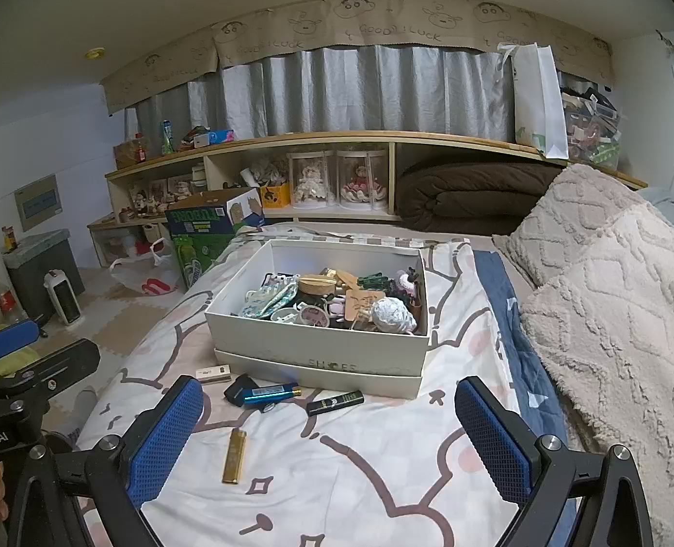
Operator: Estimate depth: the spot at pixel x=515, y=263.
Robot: approximately 0.731 meters
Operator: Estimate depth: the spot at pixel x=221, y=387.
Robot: approximately 0.407 meters
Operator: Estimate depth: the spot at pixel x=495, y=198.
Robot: approximately 0.789 meters
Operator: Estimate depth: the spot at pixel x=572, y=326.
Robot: approximately 0.369 meters
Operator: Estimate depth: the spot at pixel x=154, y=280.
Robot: approximately 1.038 meters
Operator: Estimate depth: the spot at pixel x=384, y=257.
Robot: approximately 0.582 meters
